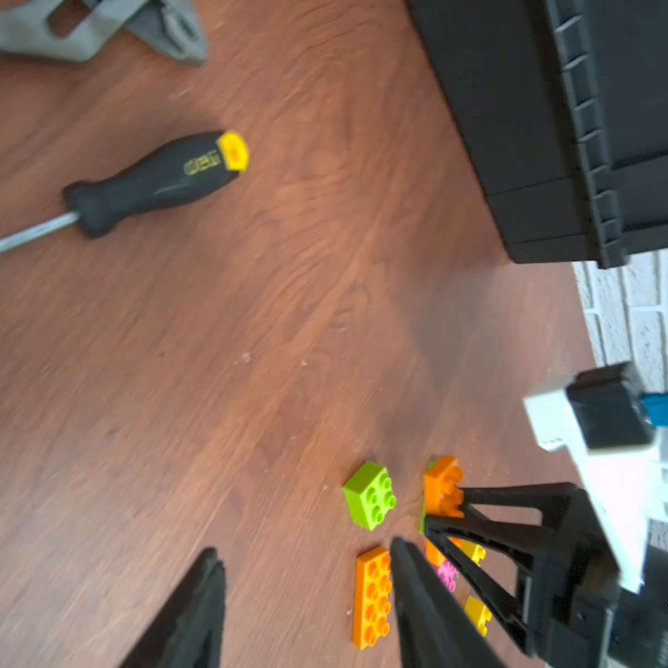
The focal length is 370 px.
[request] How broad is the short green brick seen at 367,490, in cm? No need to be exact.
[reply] 4cm.
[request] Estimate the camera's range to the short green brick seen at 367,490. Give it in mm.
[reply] 273mm.
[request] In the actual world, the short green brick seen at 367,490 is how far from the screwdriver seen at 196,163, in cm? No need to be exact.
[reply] 23cm.
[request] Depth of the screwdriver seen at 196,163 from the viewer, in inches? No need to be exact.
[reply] 7in.
